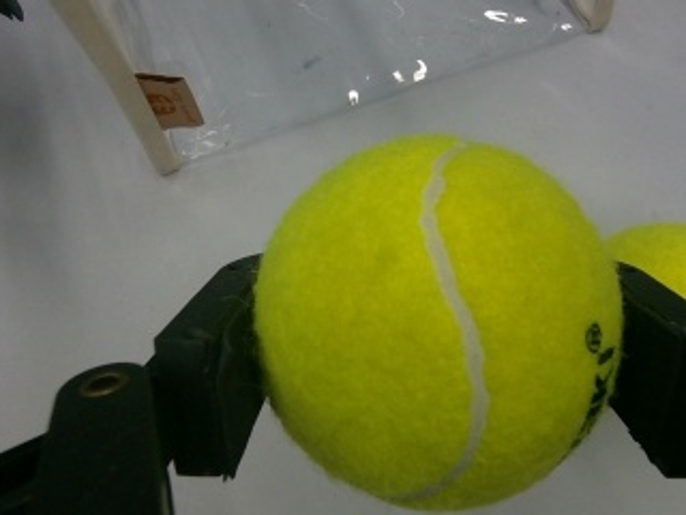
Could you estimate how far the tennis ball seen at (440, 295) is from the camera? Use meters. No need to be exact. around 0.06 meters
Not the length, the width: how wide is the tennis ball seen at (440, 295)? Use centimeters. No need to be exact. around 6 centimeters
